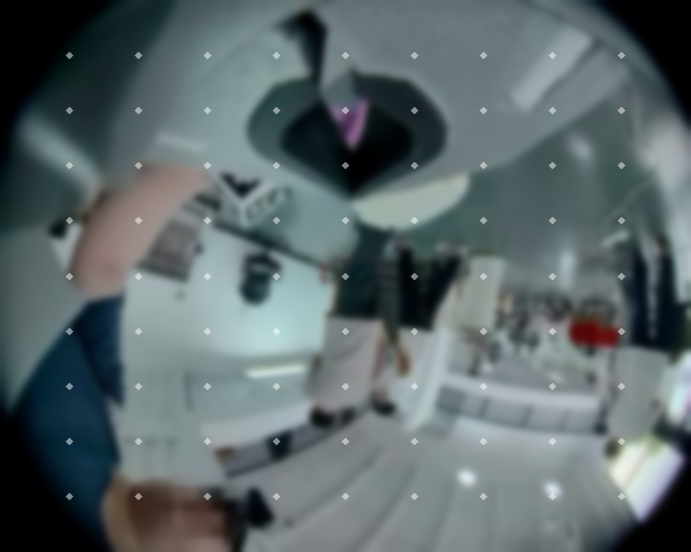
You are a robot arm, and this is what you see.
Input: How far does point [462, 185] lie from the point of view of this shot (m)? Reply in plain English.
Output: Looking through the camera, point [462, 185] is about 0.27m away.
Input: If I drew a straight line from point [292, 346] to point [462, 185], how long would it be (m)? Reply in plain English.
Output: The 3D distance between point [292, 346] and point [462, 185] comes to 3.82m.
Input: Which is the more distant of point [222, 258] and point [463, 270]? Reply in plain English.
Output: In terms of distance to the camera, between point [222, 258] and point [463, 270] the larger belongs to point [222, 258].
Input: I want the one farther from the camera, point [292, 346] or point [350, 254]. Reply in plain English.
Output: Measured from the camera, the farther of point [292, 346] and point [350, 254] is point [292, 346].
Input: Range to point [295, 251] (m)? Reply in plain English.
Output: From where the picture was taken, point [295, 251] is about 3.05m away.
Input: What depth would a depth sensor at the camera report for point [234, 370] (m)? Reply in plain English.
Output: The range from the camera to point [234, 370] is 2.40m.
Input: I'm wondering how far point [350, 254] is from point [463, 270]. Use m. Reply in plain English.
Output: Point [463, 270] and point [350, 254] sit about 1.61m from each other.
